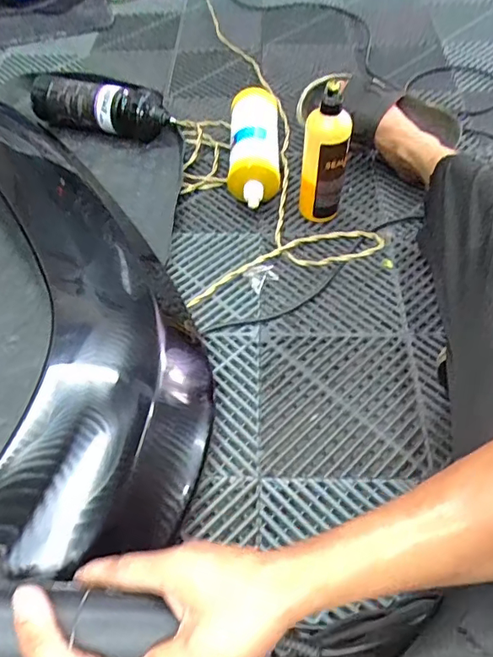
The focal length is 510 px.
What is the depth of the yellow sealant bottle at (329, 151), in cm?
75.4
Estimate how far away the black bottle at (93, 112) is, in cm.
92.9
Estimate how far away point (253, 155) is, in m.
0.816
